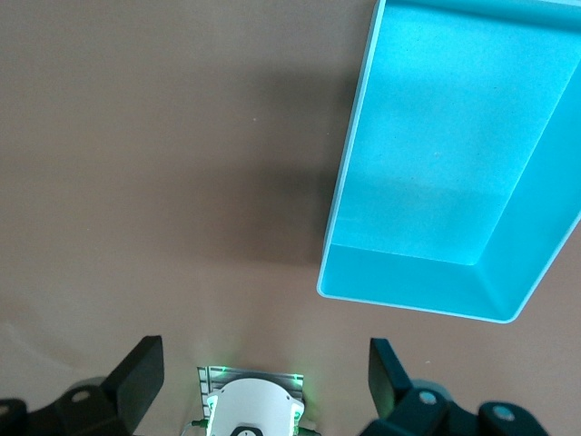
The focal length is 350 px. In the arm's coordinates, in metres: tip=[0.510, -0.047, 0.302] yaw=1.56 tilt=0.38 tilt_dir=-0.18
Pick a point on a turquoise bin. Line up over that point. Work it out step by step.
Turquoise bin: pixel (457, 208)
Spot straight below the gripper: (297, 151)
Error right in the image ≈ 0.208 m
Error up in the image ≈ -0.073 m
Image right, in the arm's axes = (cos(yaw), sin(yaw)) = (cos(1.56), sin(1.56)) = (0.011, 1.000)
Image up, in the arm's axes = (-sin(yaw), cos(yaw)) = (-1.000, 0.011)
Move = error right · image right + error up · image up = 0.208 · (0.011, 1.000) + (-0.073) · (-1.000, 0.011) = (0.075, 0.207) m
Goal = tip + move = (0.510, -0.047) + (0.075, 0.207) = (0.585, 0.160) m
Length of the move = √(0.075² + 0.207²) = 0.220 m
Lined up to begin with (within 0.02 m)? 0.220 ≥ 0.02, so no
